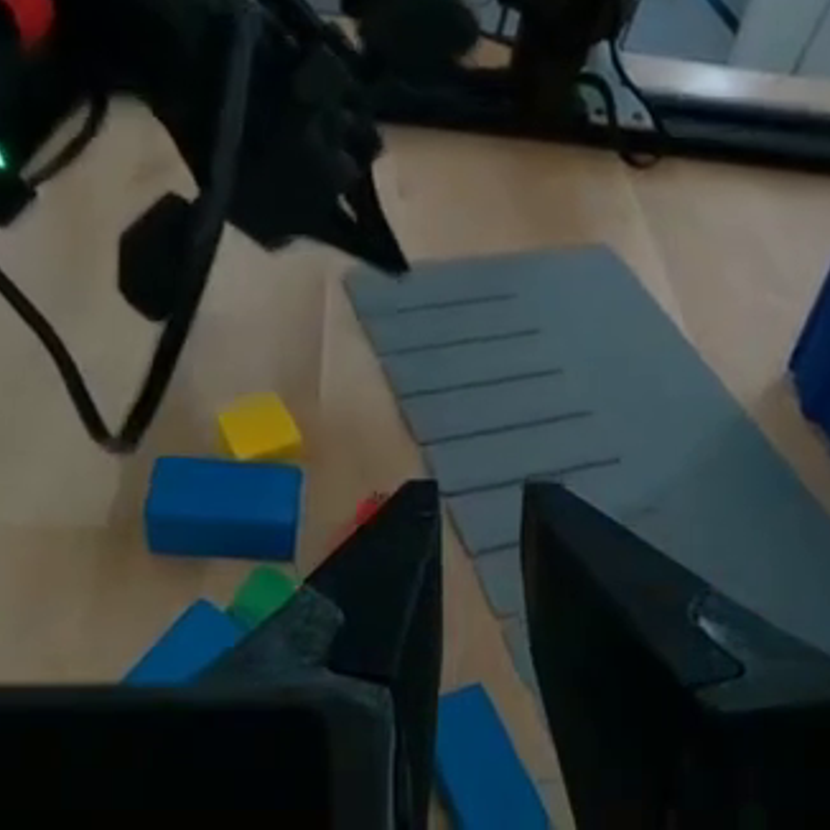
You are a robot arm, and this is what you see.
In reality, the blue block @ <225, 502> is four centimetres wide.
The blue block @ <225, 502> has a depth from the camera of thirty-three centimetres.
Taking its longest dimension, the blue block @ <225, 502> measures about six centimetres.
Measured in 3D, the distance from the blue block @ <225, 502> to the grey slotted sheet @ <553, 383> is twenty centimetres.
